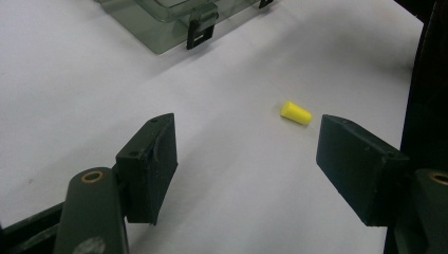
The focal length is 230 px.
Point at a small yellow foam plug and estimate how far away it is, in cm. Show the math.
Pixel: (293, 112)
Endpoints: (282, 107), (310, 119)
Apparent span = sqrt((310 - 282)^2 + (119 - 107)^2) = 30 px
True span ≈ 2.4 cm
Distance from the camera = focal length * true span / apparent span = 230 * 2.4 / 30 = 18.4 cm
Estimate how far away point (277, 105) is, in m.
0.19
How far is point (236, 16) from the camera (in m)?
0.23
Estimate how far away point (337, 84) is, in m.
0.24
